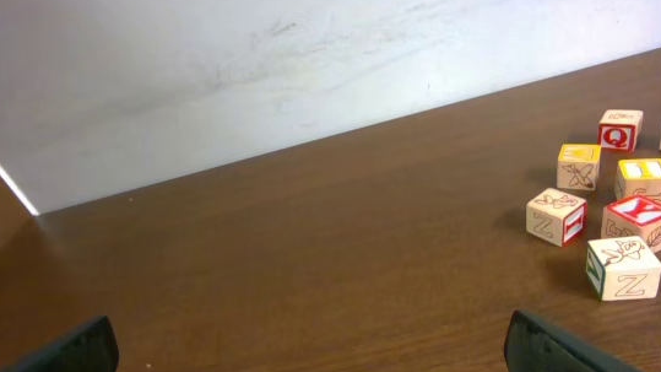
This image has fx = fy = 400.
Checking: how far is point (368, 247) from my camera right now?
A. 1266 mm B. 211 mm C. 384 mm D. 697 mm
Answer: C
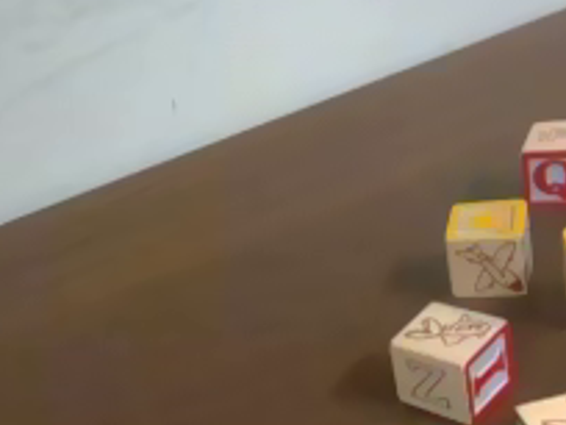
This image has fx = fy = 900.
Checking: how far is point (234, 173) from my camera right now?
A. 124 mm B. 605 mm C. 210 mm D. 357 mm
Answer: B
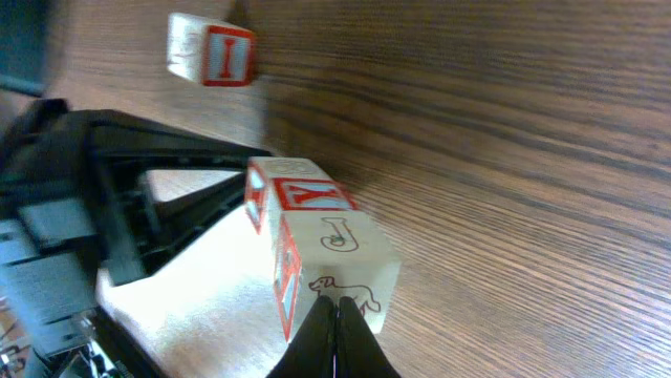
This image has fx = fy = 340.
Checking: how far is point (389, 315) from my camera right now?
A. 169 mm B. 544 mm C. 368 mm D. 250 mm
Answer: A
